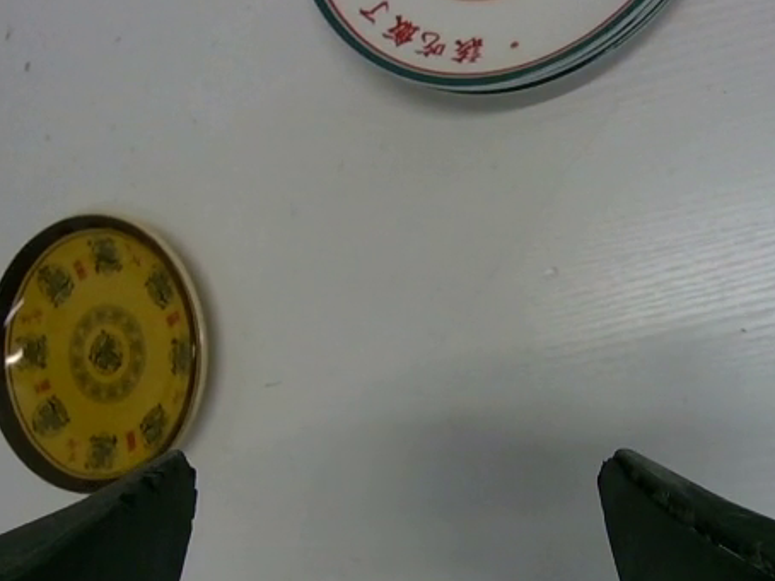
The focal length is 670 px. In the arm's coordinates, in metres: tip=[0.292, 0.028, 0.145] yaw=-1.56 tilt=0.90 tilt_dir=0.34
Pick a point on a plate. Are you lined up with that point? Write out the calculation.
Plate: pixel (94, 347)
Going straight down, the gripper lands at: (538, 410)
Error right in the image ≈ -0.245 m
Error up in the image ≈ 0.032 m
Image right, in the arm's axes = (cos(yaw), sin(yaw)) = (cos(-1.56), sin(-1.56)) = (0.011, -1.000)
Image up, in the arm's axes = (-sin(yaw), cos(yaw)) = (1.000, 0.011)
Move = error right × image right + error up × image up = -0.245 × (0.011, -1.000) + 0.032 × (1.000, 0.011) = (0.029, 0.245) m
Goal = tip + move = (0.292, 0.028) + (0.029, 0.245) = (0.321, 0.273) m
Length of the move = √(0.029² + 0.245²) = 0.247 m
Lined up (within 0.02 m)? 0.247 ≥ 0.02, so no
